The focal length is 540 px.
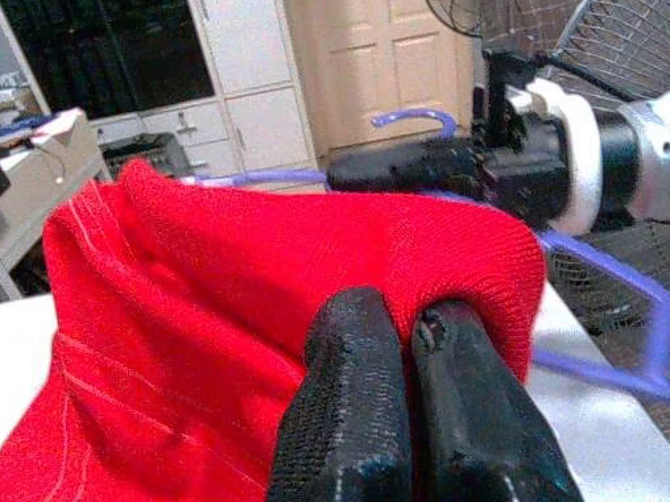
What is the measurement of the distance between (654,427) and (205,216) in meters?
0.277

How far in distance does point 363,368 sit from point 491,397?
0.052 ft

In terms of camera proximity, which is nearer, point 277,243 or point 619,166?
point 277,243

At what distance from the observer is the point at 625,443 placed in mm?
278

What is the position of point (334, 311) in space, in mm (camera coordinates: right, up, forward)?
(0, -9, 82)

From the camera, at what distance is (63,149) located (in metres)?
1.181

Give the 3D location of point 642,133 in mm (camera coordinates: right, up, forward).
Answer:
(141, 53, 239)

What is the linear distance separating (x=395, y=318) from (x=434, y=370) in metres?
0.014

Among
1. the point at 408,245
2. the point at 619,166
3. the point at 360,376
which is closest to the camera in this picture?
the point at 360,376

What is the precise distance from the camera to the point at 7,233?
967 millimetres

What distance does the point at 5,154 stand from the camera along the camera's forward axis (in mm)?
1069

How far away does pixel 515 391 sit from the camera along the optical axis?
65 mm

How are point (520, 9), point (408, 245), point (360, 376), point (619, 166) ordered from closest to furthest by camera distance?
point (360, 376) → point (408, 245) → point (619, 166) → point (520, 9)

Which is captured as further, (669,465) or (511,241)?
(669,465)

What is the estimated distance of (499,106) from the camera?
256mm

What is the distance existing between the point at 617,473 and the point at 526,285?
9.16 inches

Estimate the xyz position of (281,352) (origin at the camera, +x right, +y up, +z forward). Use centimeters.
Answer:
(-1.3, -2.5, 13.1)

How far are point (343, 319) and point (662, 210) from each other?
23.7 centimetres

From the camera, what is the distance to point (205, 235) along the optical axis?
0.452ft

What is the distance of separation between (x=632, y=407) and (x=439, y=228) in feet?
0.886

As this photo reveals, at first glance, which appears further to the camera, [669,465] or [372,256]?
[669,465]

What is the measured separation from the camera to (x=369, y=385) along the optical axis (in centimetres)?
6.4

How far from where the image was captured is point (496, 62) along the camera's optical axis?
247 mm
